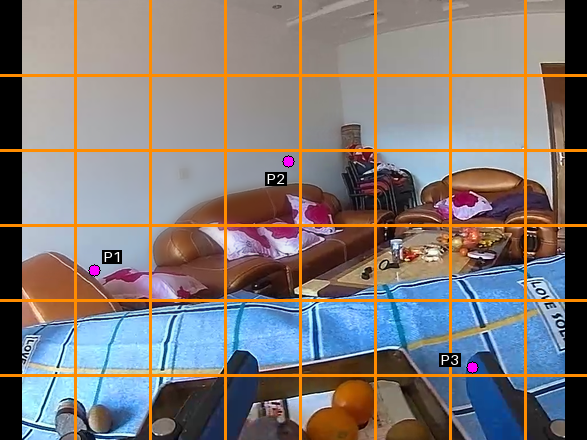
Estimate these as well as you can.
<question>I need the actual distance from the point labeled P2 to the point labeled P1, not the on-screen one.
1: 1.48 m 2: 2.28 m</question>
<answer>2</answer>
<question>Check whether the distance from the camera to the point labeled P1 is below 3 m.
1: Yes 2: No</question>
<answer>1</answer>
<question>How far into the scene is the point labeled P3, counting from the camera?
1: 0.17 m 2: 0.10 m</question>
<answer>2</answer>
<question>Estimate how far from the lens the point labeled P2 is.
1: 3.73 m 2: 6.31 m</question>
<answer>1</answer>
